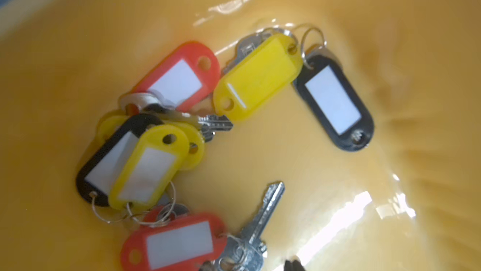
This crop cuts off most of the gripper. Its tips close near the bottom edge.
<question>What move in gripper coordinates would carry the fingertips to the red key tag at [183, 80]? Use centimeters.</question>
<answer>2.9 centimeters left, 5.9 centimeters up and 4.4 centimeters forward</answer>
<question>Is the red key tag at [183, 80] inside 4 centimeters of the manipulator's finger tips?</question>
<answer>No</answer>
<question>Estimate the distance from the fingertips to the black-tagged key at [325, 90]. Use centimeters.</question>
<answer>roughly 8.1 centimeters</answer>
